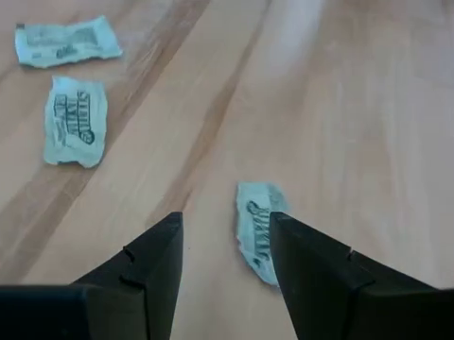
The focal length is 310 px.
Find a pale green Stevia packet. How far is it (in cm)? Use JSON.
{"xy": [77, 103], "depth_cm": 16.2}
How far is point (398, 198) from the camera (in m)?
0.184
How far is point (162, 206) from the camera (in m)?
0.146
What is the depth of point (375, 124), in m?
0.217
